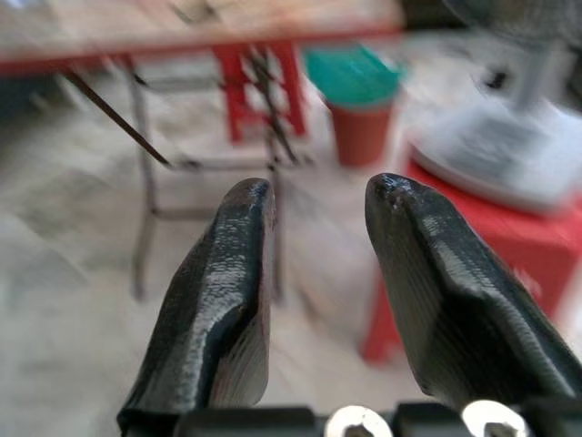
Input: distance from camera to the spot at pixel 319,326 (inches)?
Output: ~33.9 inches
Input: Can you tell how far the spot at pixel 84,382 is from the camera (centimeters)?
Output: ~83.1 centimeters
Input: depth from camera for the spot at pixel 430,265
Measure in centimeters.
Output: ~6.3 centimeters
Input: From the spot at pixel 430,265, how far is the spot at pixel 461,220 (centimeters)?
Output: ~1.3 centimeters
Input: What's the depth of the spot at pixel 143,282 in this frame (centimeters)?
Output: ~101.8 centimeters
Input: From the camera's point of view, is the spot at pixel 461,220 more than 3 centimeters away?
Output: yes
